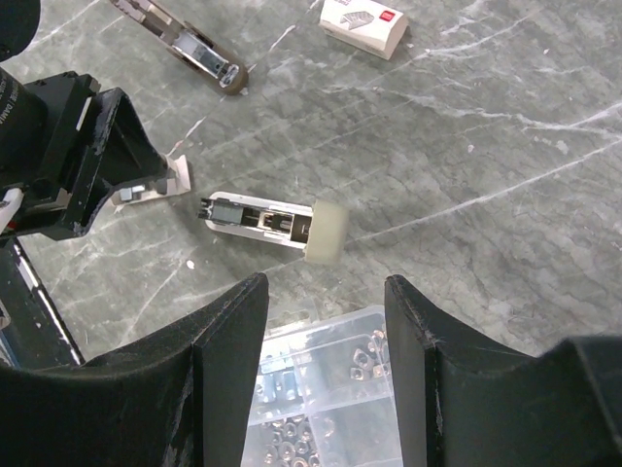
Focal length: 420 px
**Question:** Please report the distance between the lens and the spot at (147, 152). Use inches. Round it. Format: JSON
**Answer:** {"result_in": 12}

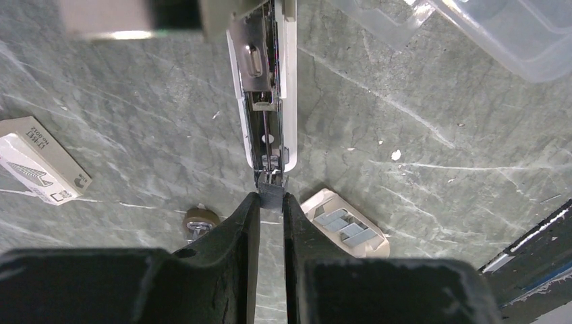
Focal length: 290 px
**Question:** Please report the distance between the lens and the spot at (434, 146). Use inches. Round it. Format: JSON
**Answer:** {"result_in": 7}

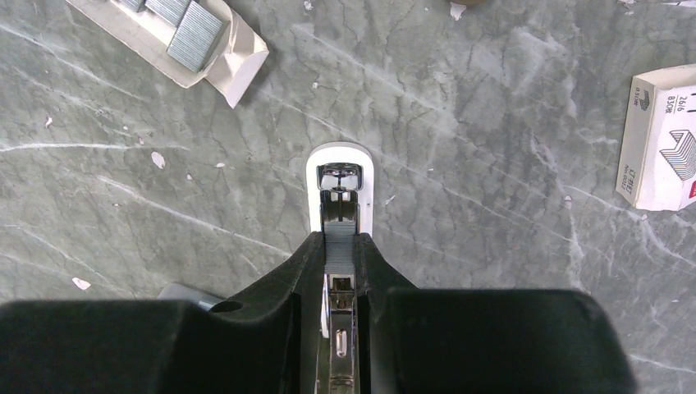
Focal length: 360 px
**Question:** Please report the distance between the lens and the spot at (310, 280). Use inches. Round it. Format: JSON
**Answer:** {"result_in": 4}

